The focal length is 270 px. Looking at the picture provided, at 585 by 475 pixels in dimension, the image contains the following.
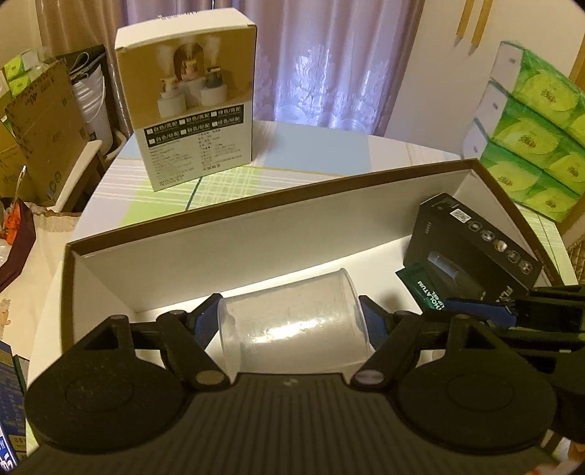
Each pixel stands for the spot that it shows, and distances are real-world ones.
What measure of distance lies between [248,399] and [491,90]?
1.616 feet

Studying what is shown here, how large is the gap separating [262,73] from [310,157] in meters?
0.967

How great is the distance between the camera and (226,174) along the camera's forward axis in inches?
12.95

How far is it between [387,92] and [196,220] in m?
1.220

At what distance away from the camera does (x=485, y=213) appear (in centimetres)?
21.6

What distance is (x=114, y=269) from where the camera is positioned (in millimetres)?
154

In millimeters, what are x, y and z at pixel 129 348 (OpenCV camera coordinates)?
(-49, 35, 68)

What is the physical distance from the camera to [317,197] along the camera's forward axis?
0.174 metres

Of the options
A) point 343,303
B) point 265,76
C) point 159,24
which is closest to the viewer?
point 343,303

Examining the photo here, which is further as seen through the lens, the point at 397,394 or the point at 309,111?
the point at 309,111

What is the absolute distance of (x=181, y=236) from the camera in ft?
0.510

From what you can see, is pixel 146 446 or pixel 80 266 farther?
pixel 80 266

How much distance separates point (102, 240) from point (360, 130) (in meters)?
1.327

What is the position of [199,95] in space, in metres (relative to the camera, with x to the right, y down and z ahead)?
(-0.089, -0.136, 0.233)

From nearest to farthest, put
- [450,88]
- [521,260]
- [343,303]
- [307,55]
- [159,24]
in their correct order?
[343,303] → [521,260] → [159,24] → [450,88] → [307,55]

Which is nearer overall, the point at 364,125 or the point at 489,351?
the point at 489,351

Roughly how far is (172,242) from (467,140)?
49.1 centimetres

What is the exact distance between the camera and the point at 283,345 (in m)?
0.115

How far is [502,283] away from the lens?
0.533 feet

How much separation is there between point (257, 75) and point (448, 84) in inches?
32.04

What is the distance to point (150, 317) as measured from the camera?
0.705 ft

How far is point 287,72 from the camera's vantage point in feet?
3.576

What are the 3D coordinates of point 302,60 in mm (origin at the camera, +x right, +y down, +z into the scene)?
(53, -761, 1028)
